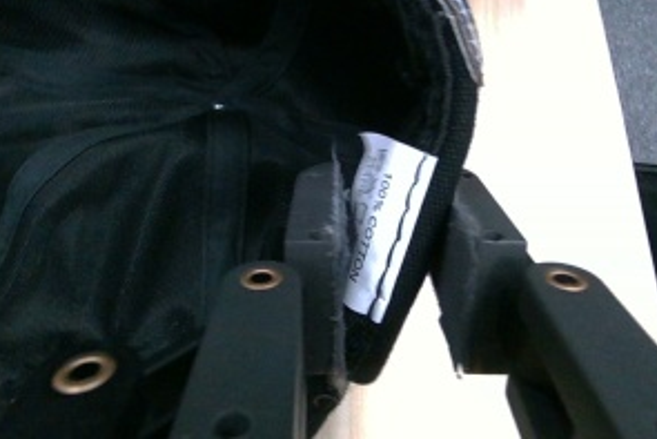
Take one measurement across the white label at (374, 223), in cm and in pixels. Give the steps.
Physical span ≈ 3.3 cm
Opposite edges: (347, 306), (401, 143)
Apparent span = √((401 - 347)² + (306 - 143)²) = 172 px
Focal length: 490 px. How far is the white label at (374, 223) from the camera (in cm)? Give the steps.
Depth = focal length × physical span / apparent span = 490 × 3.3 / 172 = 9.4 cm
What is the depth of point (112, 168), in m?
0.173
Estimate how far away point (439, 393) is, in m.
0.155
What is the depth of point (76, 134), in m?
0.175
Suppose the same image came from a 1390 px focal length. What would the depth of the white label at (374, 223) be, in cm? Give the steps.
Depth = focal length × physical span / apparent span = 1390 × 3.3 / 172 = 26.7 cm
